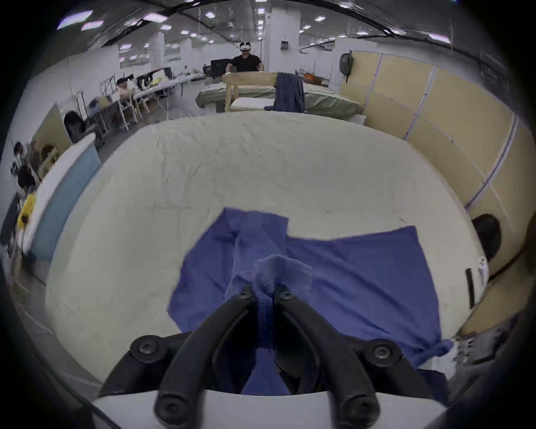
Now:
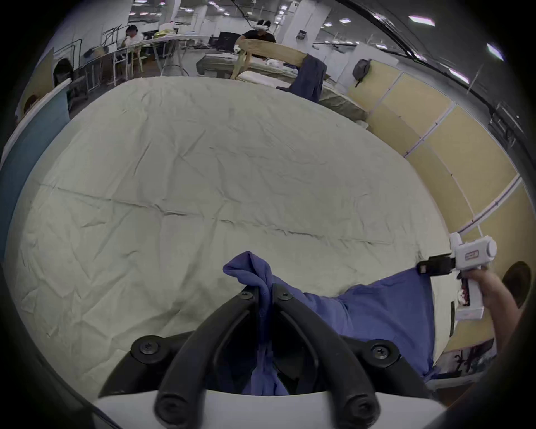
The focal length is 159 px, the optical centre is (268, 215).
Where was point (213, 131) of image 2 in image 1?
[210, 159]
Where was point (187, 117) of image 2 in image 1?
[192, 153]
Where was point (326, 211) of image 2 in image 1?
[288, 194]
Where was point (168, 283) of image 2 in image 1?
[184, 244]
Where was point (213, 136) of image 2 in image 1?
[210, 163]
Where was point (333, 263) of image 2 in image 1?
[291, 227]
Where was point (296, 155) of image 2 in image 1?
[269, 162]
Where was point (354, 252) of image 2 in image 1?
[312, 219]
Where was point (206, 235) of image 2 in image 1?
[206, 218]
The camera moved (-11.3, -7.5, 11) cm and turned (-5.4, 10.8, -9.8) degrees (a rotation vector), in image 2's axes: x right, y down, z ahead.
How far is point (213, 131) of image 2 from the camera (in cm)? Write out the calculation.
Match in image 1: (210, 159)
Lens distortion: too large to triangulate
Estimated depth: about 28.8 cm
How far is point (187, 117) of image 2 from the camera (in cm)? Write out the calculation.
Match in image 1: (192, 153)
Lens distortion: too large to triangulate
Estimated depth: about 29.2 cm
